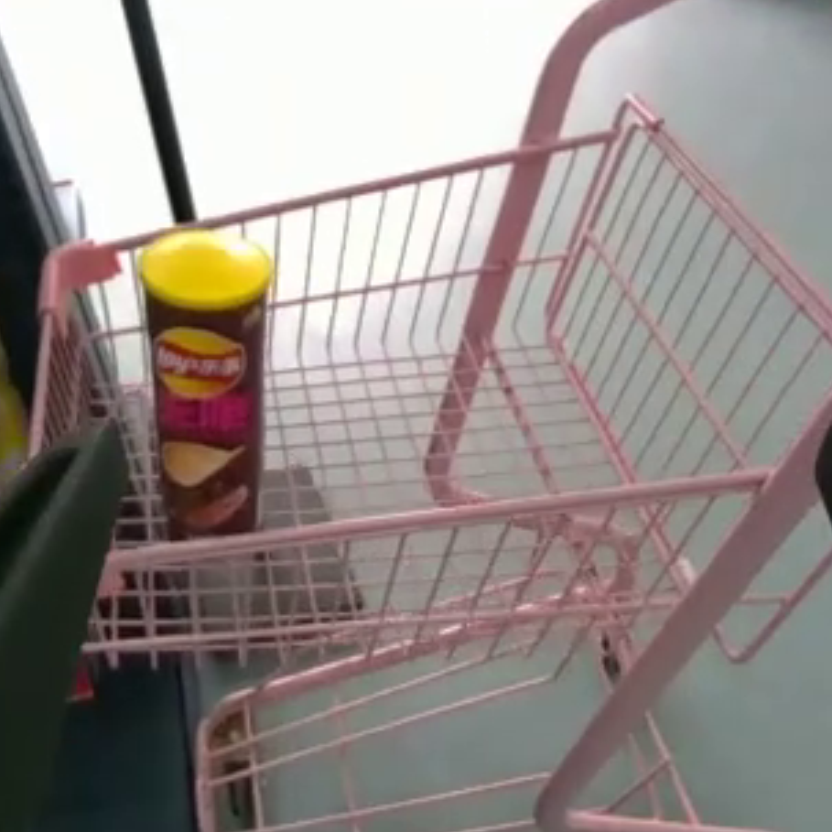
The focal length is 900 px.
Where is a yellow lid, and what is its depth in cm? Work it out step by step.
Position in the image: (201, 264)
Edges: (141, 270), (270, 270)
Size in the image = 270 − 141 = 129 px
Real size ≈ 6.6 cm
Distance from the camera = focal length × real size ÷ size in the image = 900 × 6.6 ÷ 129 = 46.0 cm
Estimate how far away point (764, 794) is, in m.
1.166
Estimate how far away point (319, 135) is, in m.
2.405
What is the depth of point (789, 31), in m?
2.834
